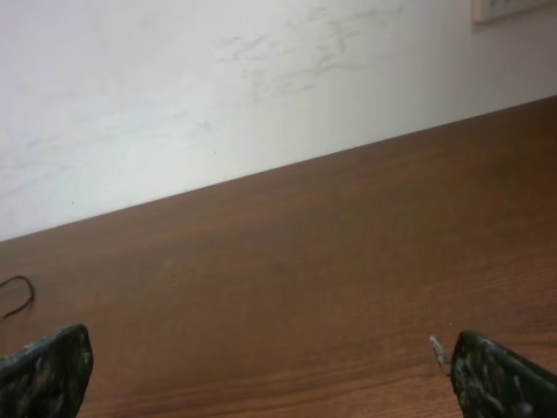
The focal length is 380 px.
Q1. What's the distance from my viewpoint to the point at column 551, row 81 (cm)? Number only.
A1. 58.7

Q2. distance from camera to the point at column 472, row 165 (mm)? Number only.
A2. 480

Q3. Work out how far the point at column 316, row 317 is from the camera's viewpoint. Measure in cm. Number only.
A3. 32.9

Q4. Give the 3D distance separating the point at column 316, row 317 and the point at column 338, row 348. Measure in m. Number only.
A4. 0.039

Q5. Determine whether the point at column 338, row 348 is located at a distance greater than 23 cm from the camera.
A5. yes

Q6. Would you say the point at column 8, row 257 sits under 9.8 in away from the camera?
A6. no

